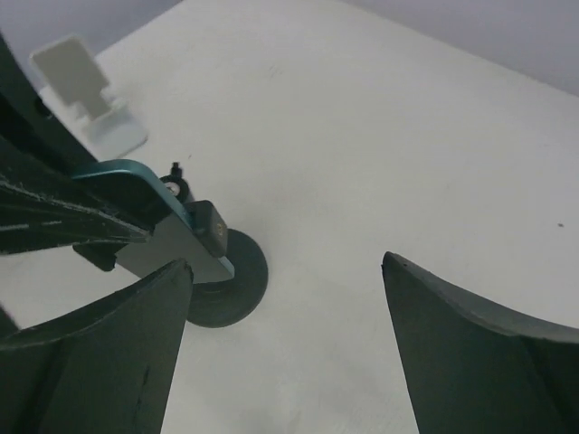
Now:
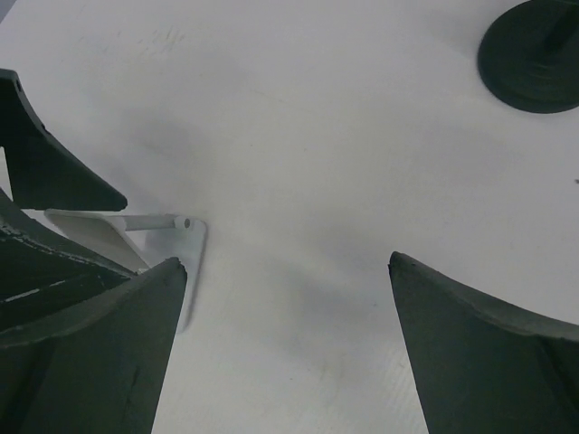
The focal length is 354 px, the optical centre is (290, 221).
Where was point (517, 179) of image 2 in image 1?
[524, 216]
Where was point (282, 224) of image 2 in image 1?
[345, 211]
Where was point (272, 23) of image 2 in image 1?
[356, 80]
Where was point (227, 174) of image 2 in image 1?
[306, 167]
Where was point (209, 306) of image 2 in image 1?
[275, 258]
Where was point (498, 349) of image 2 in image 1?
on the gripper
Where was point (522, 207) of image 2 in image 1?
[527, 235]
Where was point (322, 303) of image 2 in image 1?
[370, 272]
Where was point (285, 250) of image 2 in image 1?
[345, 229]
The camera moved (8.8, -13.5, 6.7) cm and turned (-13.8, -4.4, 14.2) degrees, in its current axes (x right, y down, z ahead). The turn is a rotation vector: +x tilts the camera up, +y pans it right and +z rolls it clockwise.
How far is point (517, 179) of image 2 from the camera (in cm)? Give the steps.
In image 1: (524, 216)
Lens distortion: small
Corrected for the turn = (524, 216) rotated by (13.8, 4.4, -14.2) degrees = (559, 58)
Parallax in y = 58 − 179 = -121 px
Pixels from centre = 58 − 221 = -163 px
Depth = (focal length × move down − pixels from centre × move ahead) / parallax = (354 × (-13.5) − (-163) × 6.7) / (-121) = (-4779 − (-1092.1)) / (-121) = -3686.9 / (-121) = 30.5 cm
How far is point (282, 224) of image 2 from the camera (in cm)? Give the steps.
In image 1: (345, 211)
Lens distortion: small
Corrected for the turn = (345, 211) rotated by (13.8, 4.4, -14.2) degrees = (361, 106)
Parallax in y = 106 − 224 = -118 px
Pixels from centre = 106 − 221 = -115 px
Depth = (focal length × move down − pixels from centre × move ahead) / parallax = (354 × (-13.5) − (-115) × 6.7) / (-118) = (-4779 − (-770.5)) / (-118) = -4008.5 / (-118) = 34.0 cm
